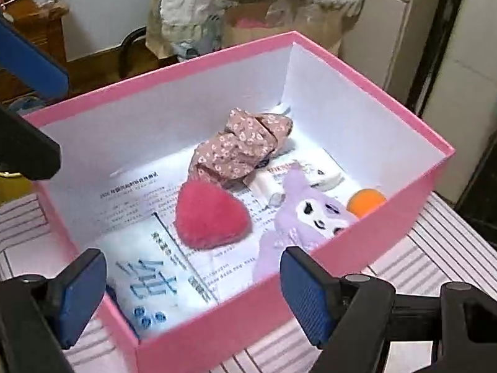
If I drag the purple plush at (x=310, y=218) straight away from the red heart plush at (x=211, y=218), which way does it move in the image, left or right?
right
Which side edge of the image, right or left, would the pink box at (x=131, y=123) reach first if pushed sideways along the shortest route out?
left
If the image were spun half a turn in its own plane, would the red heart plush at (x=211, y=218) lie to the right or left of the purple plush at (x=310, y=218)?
right
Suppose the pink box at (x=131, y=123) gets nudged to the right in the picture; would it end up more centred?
yes
